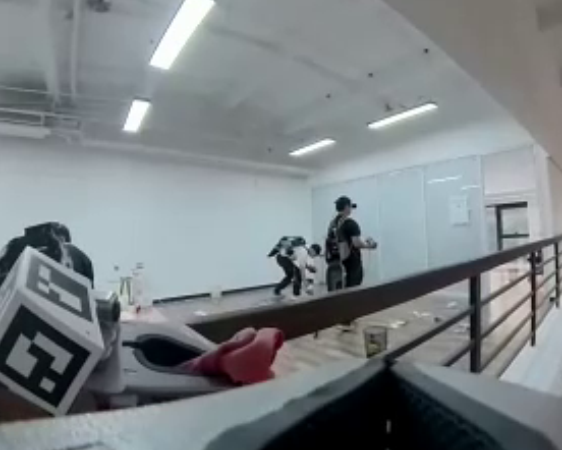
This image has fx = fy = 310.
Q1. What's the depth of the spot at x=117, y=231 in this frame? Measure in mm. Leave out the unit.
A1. 5679

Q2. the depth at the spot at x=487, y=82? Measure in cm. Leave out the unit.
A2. 159.3

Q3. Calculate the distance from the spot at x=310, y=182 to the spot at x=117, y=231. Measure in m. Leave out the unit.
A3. 3.982

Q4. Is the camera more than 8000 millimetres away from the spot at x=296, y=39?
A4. no

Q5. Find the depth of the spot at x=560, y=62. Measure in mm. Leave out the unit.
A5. 2767

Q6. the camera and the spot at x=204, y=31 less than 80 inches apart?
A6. no

